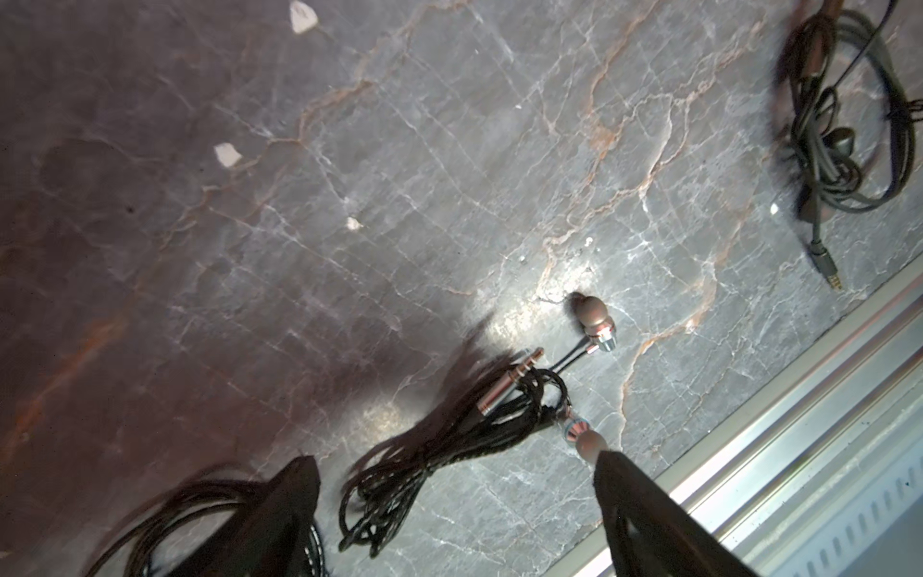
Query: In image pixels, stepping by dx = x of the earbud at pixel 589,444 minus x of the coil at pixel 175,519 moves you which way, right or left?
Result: Right
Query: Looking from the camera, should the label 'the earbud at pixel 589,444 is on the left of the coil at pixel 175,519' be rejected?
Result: Yes
